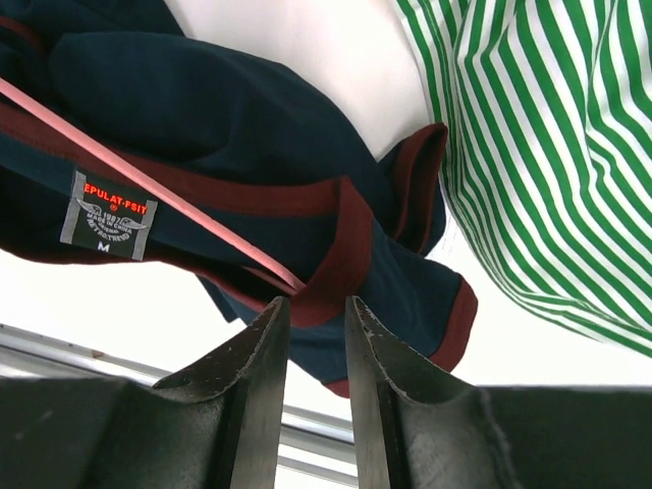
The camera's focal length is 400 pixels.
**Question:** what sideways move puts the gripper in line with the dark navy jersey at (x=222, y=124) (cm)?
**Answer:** left: 4.8 centimeters

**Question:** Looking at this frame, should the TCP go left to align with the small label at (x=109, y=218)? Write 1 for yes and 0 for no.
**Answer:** 1

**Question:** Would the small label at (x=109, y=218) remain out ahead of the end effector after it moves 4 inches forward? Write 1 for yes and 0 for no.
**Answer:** 0

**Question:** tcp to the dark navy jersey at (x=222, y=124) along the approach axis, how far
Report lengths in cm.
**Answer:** 9.5 centimeters

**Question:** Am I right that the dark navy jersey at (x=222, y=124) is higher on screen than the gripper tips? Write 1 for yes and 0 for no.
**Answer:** 1

